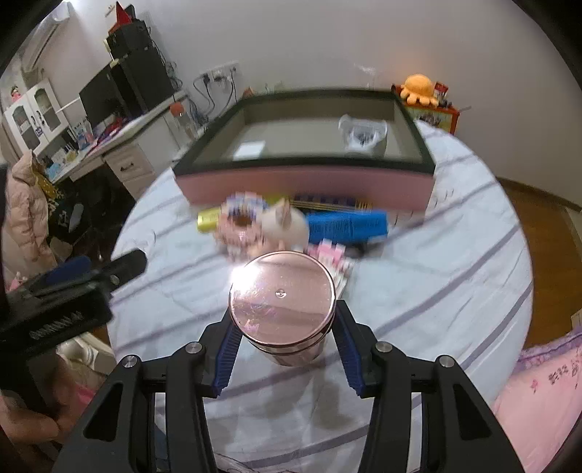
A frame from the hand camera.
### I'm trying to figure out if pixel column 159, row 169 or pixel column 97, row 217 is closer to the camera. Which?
pixel column 159, row 169

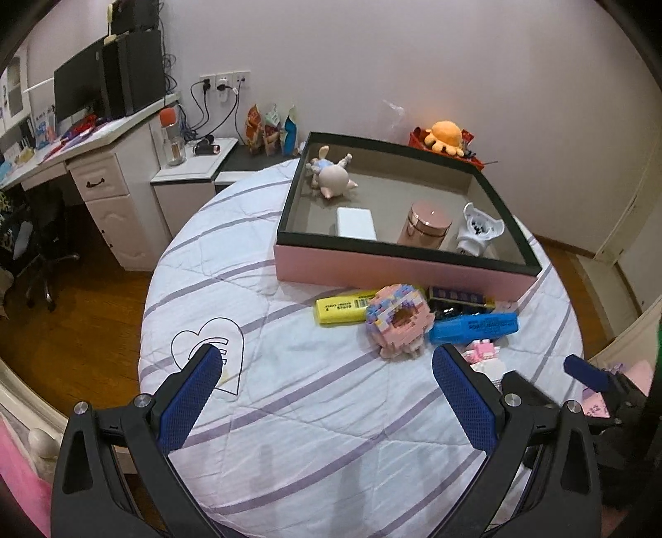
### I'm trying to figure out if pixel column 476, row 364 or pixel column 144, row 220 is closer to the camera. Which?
pixel column 476, row 364

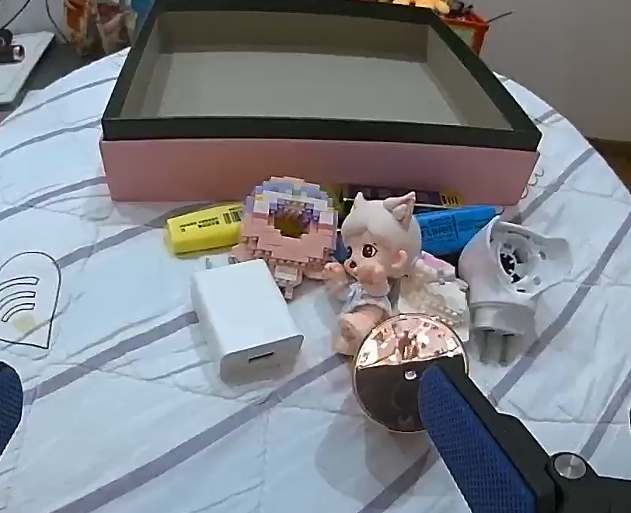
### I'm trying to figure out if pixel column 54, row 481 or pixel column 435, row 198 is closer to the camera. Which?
pixel column 54, row 481

